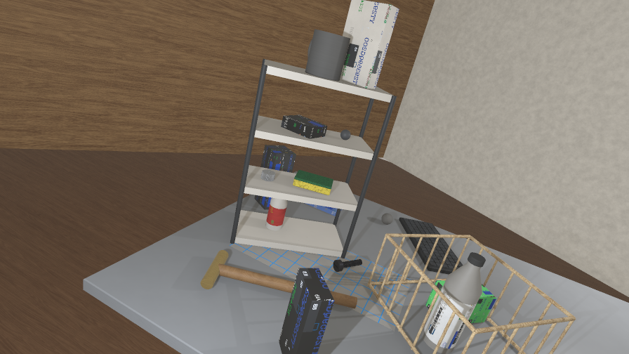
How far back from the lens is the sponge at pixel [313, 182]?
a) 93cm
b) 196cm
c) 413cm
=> a
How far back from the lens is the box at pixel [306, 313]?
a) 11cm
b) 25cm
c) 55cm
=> c
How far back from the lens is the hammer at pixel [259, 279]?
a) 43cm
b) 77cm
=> b
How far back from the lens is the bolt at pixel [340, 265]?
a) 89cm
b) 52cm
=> a
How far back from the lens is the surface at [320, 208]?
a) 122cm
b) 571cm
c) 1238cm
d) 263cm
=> a
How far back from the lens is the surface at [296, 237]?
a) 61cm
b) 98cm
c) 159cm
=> b
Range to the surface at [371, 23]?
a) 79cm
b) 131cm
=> a
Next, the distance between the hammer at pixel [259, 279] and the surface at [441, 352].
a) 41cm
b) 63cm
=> a
